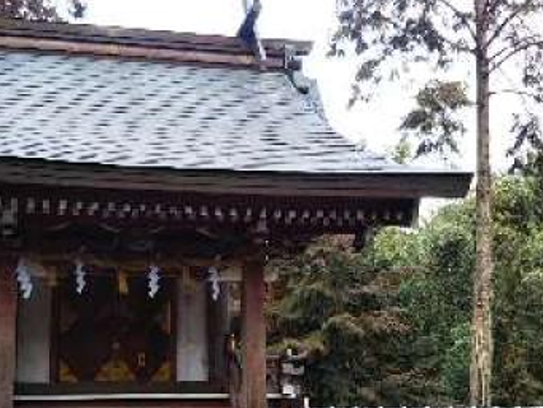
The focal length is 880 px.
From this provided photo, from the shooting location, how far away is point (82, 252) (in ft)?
23.9

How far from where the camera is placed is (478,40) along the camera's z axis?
48.5ft

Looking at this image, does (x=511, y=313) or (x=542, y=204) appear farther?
(x=542, y=204)

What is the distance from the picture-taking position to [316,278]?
18.1 meters

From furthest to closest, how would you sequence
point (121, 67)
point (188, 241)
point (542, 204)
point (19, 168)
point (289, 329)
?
point (542, 204), point (289, 329), point (121, 67), point (188, 241), point (19, 168)

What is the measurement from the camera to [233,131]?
28.2ft

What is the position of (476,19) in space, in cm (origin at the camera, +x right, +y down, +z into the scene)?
(332, -298, 1475)

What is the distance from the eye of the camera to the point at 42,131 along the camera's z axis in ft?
25.8

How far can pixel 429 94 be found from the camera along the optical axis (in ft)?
48.1

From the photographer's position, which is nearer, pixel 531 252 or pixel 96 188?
pixel 96 188

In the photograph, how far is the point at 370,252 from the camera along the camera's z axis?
19.6m

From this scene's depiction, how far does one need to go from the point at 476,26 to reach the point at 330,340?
6.58m

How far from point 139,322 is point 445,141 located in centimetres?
824

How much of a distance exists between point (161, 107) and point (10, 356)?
3217 millimetres

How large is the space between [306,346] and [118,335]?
8856 millimetres

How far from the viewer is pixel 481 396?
13.2 m

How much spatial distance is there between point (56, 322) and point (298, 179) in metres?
2.79

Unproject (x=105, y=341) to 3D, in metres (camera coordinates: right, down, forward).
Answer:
(-1.57, 1.31, 8.17)

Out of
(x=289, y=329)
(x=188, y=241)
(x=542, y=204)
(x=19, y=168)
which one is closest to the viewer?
(x=19, y=168)

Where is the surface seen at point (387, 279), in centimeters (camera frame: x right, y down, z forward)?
(242, 159, 1856)

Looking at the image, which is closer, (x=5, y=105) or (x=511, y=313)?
(x=5, y=105)

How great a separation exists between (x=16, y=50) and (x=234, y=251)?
160 inches

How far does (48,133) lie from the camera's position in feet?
25.7
